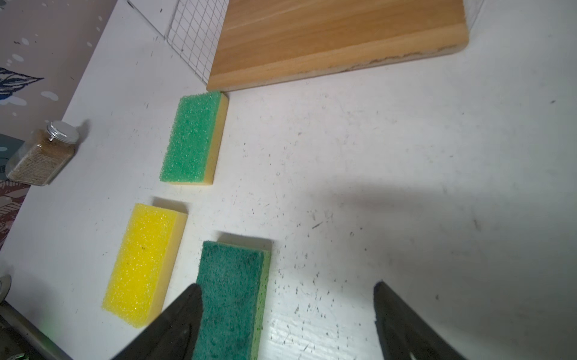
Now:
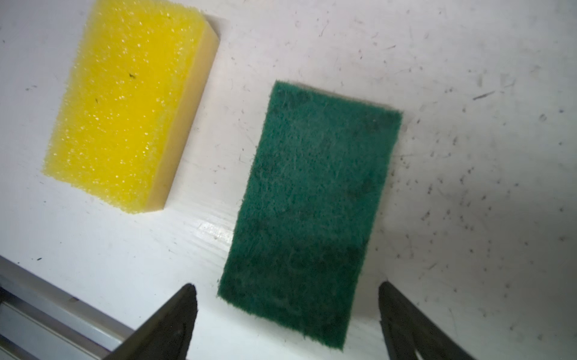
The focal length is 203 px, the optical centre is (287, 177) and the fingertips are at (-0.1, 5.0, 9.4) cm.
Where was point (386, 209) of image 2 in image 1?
[274, 307]
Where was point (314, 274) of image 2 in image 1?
out of view
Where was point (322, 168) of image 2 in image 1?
[225, 289]
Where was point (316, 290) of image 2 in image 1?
out of view
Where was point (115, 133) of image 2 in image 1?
[134, 280]
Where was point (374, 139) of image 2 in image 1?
[247, 269]
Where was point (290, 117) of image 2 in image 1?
[210, 261]
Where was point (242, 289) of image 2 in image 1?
out of view
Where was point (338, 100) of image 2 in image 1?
[231, 248]
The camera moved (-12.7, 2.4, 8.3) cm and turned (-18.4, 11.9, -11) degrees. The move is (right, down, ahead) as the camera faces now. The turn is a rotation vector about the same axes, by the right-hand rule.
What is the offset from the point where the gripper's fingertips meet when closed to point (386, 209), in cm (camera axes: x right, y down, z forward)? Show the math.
Same point in image 1: (274, 307)
Lens distortion: small
With the camera's turn undone = (274, 307) rotated by (18.4, -11.9, 11) degrees = (218, 224)
Parallax in x = 218 - 386 = -168 px
Pixels from centre = 218 - 287 = -69 px
Depth = (focal length * move right - pixels from centre * move ahead) / parallax = (203 * (-12.7) - (-69) * 8.3) / (-168) = (-2578.1 - (-572.7)) / (-168) = -2005.4 / (-168) = 11.9 cm
Right of the camera = (x - centre x) * depth / focal length = (386 - 287) * 11.9 / 203 = 5.8 cm
Down from the camera = (y - centre y) * depth / focal length = (209 - 177) * 11.9 / 203 = 1.9 cm
From the fingertips = (right, down, depth) - fingertips = (5.8, 1.9, 11.9) - (-0.1, 5.0, 9.4) = (5.9, -3.1, 2.5) cm
If I closed now, would that point be between the fingertips? no
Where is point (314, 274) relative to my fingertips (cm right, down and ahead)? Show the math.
Same point in image 1: out of view, so can't triangulate
Depth ~ 10.3 cm
Right of the camera ~ 1.4 cm
Down from the camera ~ 4.6 cm
From the fingertips = (right, down, depth) - fingertips = (1.4, 4.6, 10.3) - (-0.1, 5.0, 9.4) = (1.5, -0.4, 0.9) cm
If I closed now, would that point be between the fingertips? maybe
